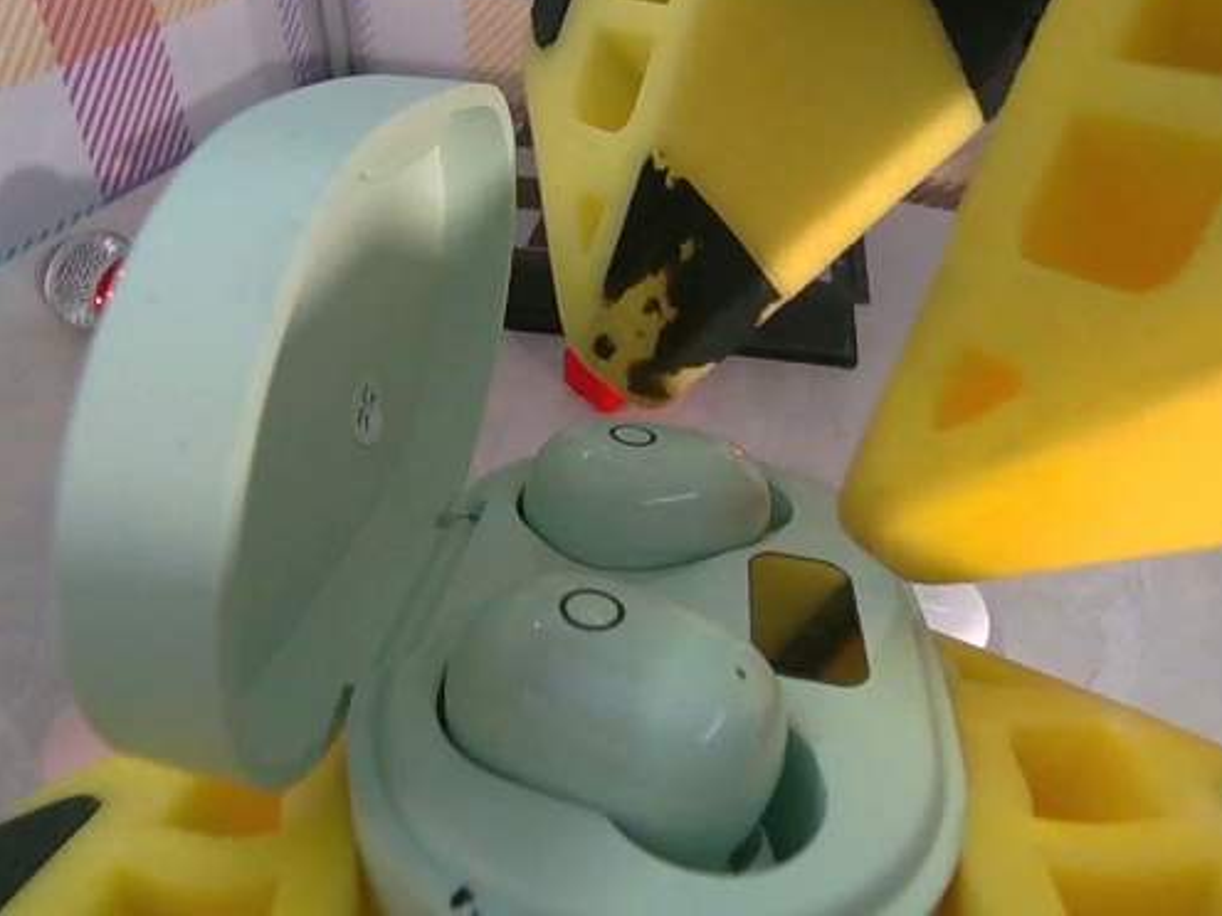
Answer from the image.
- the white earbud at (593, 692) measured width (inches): 0.5
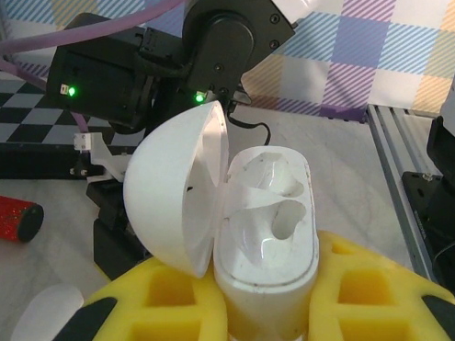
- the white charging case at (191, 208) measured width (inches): 1.6
